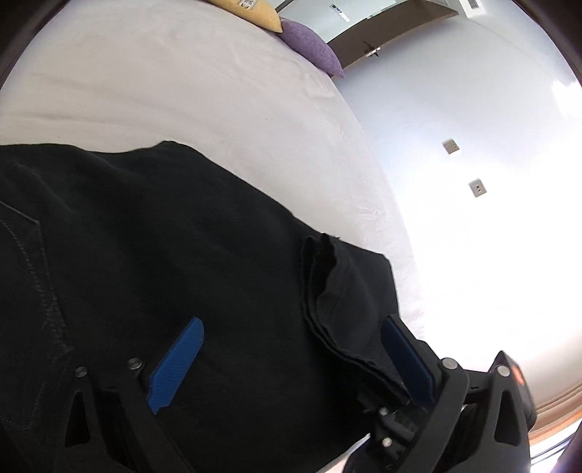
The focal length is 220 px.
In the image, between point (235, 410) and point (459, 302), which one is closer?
point (235, 410)

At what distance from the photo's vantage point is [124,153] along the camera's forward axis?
0.131 metres

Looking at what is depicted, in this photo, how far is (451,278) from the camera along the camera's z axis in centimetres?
105.9

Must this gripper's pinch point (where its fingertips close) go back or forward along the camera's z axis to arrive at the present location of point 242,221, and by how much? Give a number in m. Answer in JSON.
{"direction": "forward", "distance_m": 0.047}

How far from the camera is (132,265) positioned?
110mm

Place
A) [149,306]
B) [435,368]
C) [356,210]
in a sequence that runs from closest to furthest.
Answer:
[435,368]
[149,306]
[356,210]

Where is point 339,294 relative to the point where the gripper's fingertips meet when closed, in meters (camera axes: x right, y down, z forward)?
(0.045, 0.008, 0.077)

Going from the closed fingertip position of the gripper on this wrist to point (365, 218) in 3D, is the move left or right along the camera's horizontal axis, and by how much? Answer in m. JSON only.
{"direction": "right", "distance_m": 0.132}

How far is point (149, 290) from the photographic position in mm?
112

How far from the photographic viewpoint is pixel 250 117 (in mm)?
265

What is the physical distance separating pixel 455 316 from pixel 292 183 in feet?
4.272

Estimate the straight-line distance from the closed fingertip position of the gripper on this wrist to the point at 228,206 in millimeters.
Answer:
96

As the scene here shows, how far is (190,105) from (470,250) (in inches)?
54.67

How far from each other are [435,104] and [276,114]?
4.715 feet

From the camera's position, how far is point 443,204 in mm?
1080

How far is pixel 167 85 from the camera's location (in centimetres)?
18.0

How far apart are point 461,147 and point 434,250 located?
2.270 feet

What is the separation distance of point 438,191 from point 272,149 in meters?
1.225

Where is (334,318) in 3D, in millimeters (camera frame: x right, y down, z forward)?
(38, 64, 197)

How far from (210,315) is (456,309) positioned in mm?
1380

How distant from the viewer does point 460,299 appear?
1.013 metres

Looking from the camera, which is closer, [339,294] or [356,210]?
[339,294]

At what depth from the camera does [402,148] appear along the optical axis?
1.212 meters

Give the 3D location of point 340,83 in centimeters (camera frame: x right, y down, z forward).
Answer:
(40.5, -140.0, 149.5)

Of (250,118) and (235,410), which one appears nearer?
(235,410)

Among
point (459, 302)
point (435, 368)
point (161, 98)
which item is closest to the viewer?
point (435, 368)

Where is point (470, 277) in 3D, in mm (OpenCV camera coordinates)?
(1018, 164, 982)
